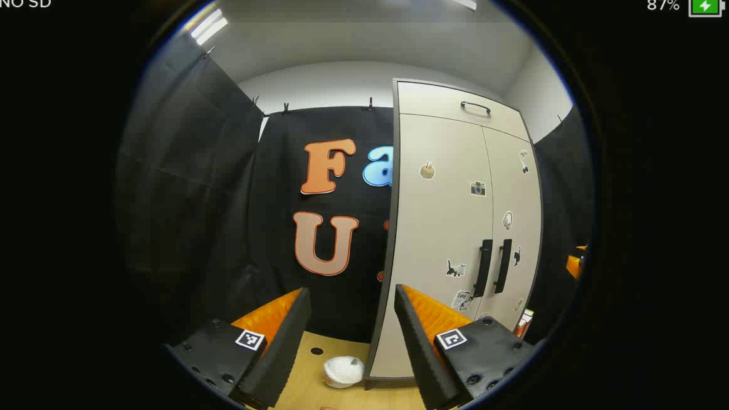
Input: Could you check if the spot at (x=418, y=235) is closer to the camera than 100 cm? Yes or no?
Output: Yes
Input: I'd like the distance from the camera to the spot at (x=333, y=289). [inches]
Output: About 33.7 in
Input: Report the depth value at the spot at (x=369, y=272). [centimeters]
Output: About 86.7 cm
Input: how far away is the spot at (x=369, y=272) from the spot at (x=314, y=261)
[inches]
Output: About 10.4 in
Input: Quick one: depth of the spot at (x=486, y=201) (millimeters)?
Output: About 410 mm
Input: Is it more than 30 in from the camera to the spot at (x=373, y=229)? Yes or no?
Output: Yes
